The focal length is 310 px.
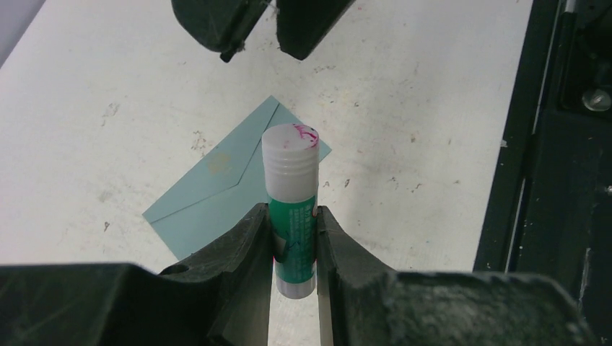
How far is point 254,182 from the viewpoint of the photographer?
0.379 metres

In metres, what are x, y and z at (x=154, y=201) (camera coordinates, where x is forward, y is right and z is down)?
(0.385, -0.186, 0.031)

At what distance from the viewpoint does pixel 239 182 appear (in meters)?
0.381

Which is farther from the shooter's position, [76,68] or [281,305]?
[76,68]

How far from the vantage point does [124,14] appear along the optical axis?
0.468 metres

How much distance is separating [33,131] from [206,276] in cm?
51.4

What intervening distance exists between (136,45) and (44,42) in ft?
0.496

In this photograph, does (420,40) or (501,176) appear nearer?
(501,176)

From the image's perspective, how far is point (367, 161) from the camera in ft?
1.227

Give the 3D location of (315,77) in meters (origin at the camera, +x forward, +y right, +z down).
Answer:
(0.410, 0.014, -0.131)

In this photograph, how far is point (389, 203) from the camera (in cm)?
35.8

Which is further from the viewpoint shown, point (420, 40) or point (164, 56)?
point (164, 56)

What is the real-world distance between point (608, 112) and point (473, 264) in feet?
0.795

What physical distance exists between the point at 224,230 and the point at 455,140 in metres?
0.295

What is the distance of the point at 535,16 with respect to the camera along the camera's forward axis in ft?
1.327

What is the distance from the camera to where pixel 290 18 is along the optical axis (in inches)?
4.67

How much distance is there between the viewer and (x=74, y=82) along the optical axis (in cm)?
44.4

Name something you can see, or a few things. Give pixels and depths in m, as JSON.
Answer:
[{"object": "stick", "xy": [289, 180], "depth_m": 0.107}, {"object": "white cap", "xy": [289, 148], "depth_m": 0.100}]
